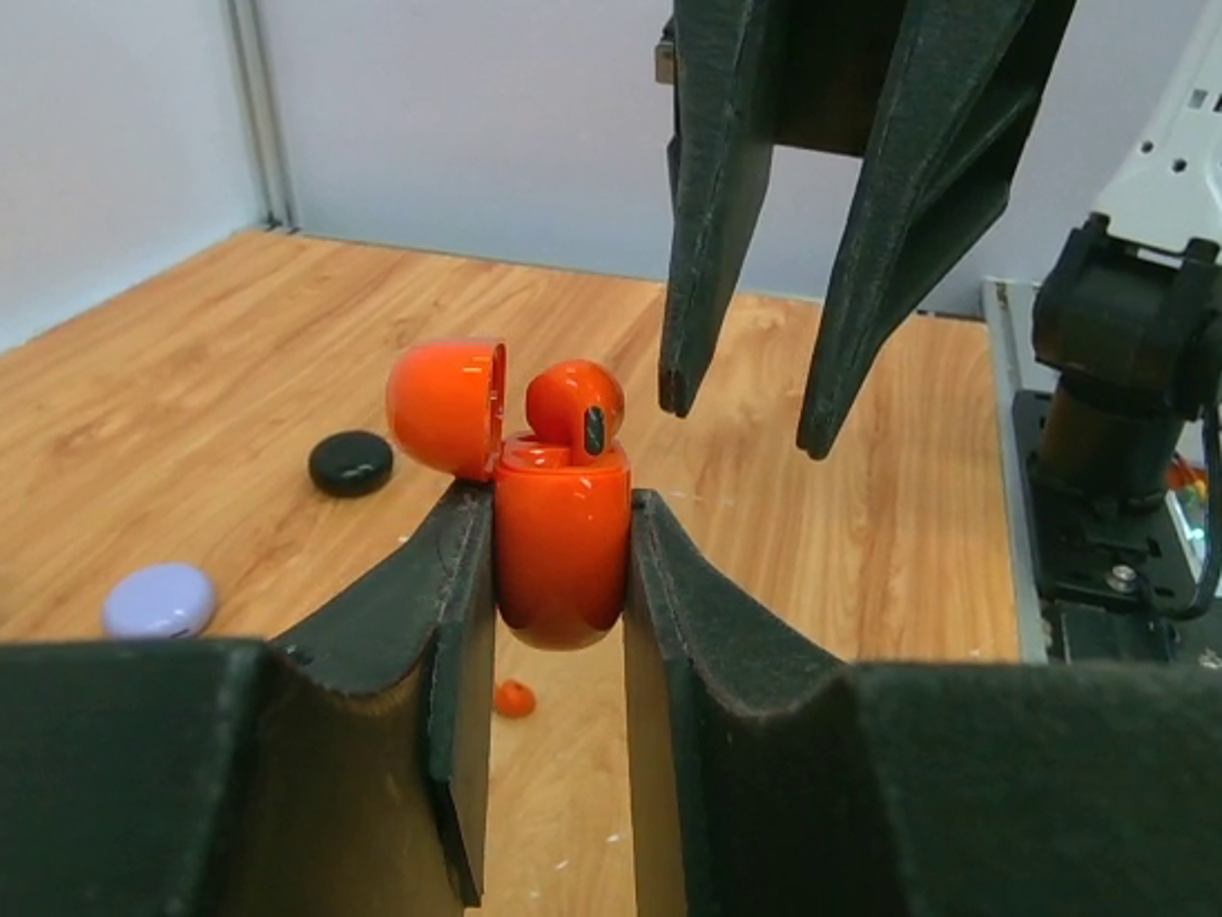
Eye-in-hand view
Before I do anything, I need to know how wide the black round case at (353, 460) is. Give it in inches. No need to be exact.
Around 2 inches across.
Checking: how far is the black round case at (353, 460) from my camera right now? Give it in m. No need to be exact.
Estimated at 0.50 metres.
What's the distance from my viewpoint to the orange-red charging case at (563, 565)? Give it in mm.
119 millimetres from the camera.
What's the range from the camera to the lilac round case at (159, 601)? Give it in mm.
It's 399 millimetres away.
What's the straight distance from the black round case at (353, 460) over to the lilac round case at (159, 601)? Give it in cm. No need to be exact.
My estimate is 13 centimetres.
